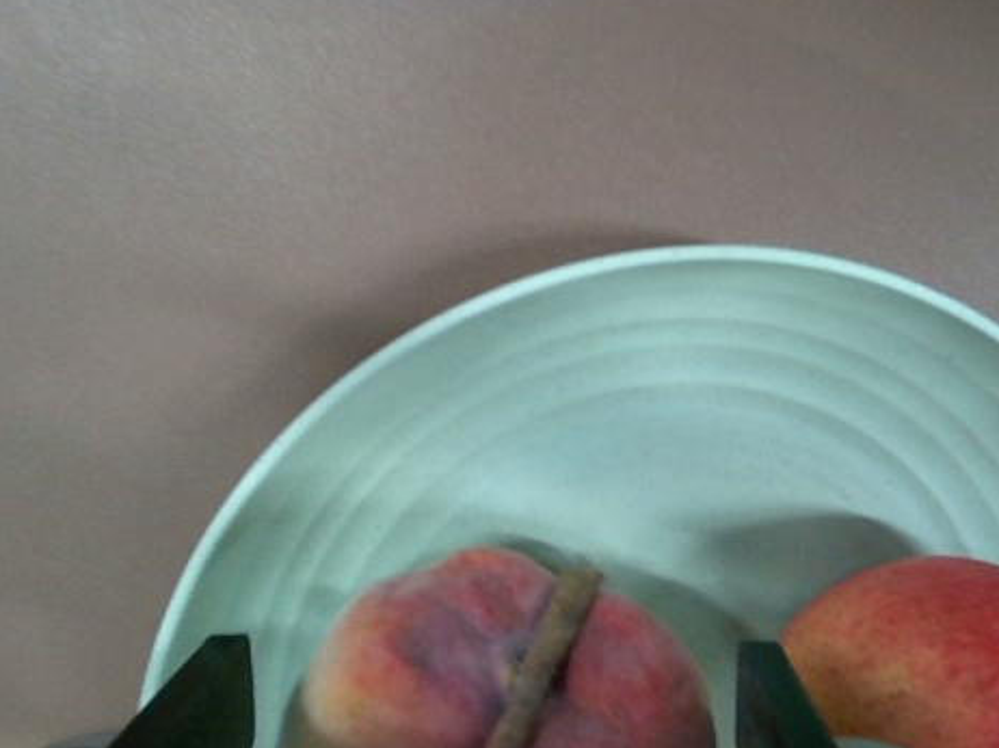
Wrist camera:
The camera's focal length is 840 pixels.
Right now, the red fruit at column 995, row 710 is 8.7 centimetres from the gripper tips.
